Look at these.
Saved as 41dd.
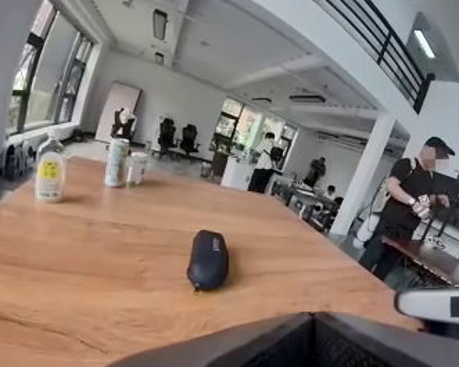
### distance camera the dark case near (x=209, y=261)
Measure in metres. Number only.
0.34

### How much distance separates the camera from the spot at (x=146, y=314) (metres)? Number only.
0.24

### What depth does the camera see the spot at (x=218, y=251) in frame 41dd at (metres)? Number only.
0.37

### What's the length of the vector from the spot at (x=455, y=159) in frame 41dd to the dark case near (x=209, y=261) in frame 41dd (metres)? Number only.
3.70

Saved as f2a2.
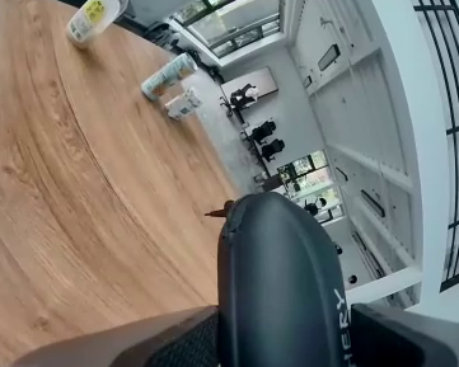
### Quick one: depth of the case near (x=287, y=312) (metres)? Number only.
0.07

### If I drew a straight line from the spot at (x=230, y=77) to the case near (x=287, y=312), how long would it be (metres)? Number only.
6.00

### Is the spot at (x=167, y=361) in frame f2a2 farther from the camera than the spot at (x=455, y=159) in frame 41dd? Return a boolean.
False

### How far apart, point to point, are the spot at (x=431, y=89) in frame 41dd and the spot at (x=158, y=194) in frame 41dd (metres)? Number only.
4.55

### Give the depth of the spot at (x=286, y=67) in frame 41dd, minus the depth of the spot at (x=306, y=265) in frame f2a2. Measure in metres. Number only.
3.08

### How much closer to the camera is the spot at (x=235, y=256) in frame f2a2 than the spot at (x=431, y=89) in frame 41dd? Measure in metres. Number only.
2.41

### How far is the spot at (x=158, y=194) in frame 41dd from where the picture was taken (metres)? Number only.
0.67

